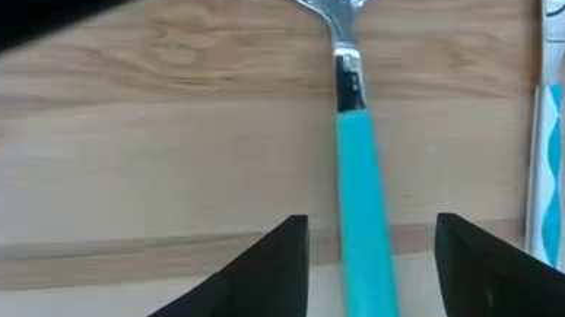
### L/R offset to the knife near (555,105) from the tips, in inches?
Right by 2.6 inches

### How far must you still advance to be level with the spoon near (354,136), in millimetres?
Roughly 49 millimetres

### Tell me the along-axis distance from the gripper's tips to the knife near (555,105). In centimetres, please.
Roughly 6.1 centimetres

